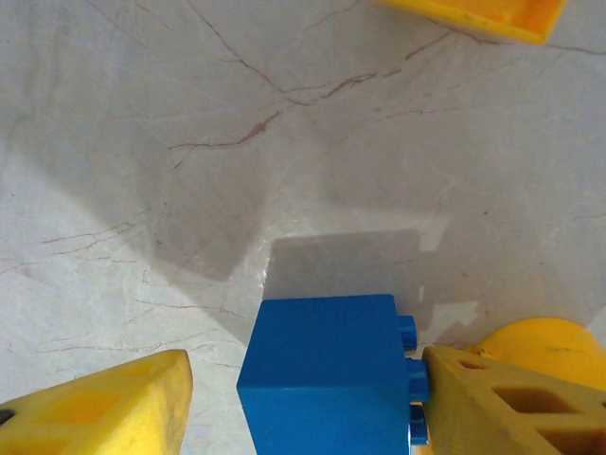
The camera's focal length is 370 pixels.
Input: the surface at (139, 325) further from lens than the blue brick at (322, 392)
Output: yep
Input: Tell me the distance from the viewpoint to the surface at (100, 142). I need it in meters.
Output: 0.094 meters
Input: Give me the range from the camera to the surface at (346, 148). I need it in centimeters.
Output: 8.8 centimeters
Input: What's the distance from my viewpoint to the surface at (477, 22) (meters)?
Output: 0.063 meters
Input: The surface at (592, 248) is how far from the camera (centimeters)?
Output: 9.3 centimeters
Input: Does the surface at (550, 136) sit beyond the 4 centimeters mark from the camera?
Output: yep
